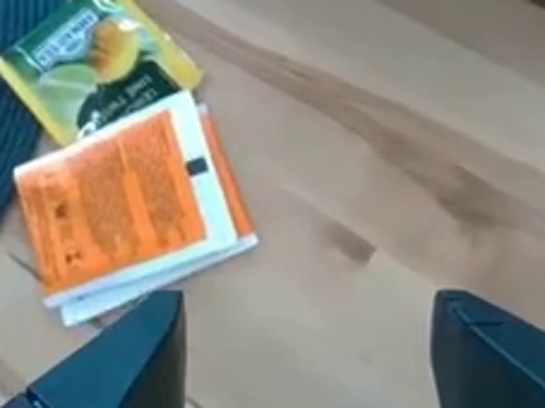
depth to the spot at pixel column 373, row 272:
29.2 cm.
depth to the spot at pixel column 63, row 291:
30.3 cm.
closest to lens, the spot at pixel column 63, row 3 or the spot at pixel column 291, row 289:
The spot at pixel column 291, row 289.
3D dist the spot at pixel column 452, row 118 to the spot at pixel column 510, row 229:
4.9 cm.
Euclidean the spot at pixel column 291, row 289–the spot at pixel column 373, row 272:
3.1 cm.
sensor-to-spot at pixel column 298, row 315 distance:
29.2 cm.
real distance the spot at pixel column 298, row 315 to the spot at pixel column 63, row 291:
9.2 cm.
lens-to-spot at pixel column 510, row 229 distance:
28.8 cm.
